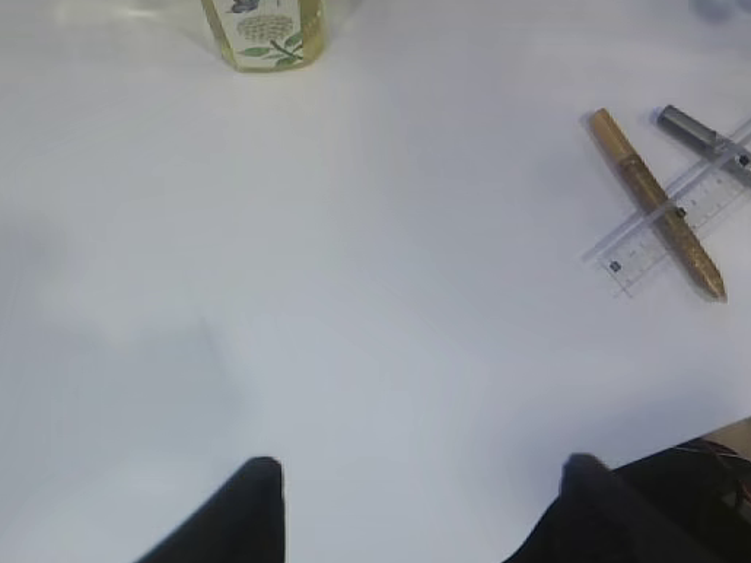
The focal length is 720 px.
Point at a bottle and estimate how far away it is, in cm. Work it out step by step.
Position in the image: (267, 29)
Endpoints: (213, 30), (323, 30)
Apparent size = 323 - 213 = 110 px
Actual size ≈ 5.8 cm
Distance from the camera = focal length × actual size / apparent size = 720 × 5.8 / 110 = 38.0 cm
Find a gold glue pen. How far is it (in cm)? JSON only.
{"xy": [681, 241], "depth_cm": 40.5}
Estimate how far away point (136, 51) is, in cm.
41.2
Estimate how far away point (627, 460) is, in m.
0.392
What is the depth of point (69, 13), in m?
0.414
